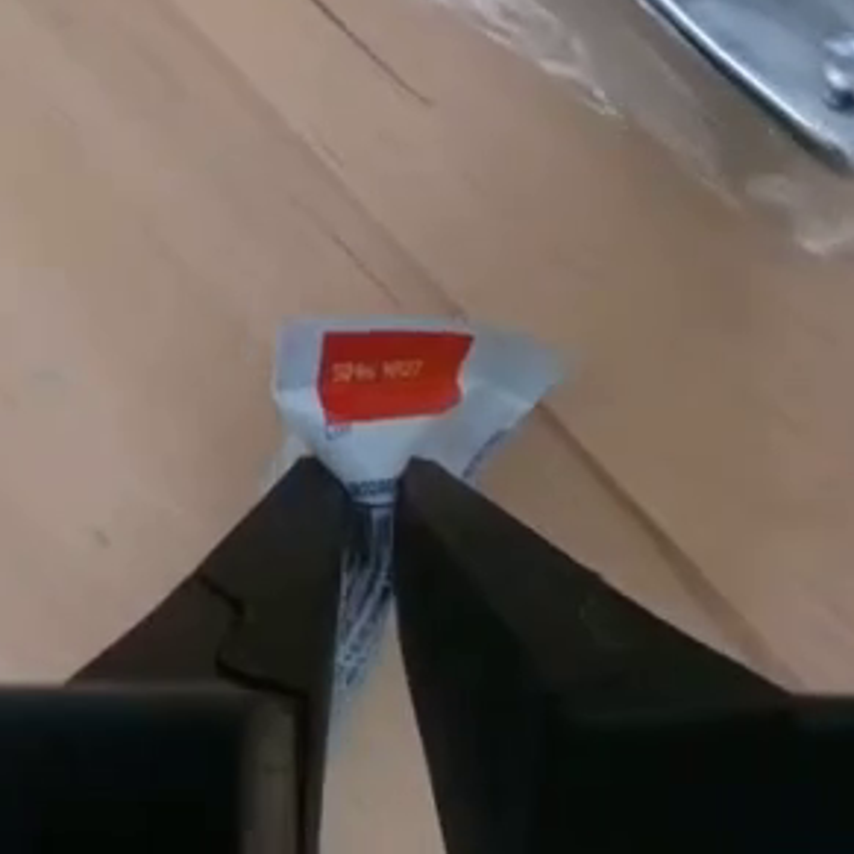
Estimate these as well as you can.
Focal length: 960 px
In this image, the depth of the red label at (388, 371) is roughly 4.4 inches.
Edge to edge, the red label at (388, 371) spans 0.4 inches.
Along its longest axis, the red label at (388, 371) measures 0.7 inches.
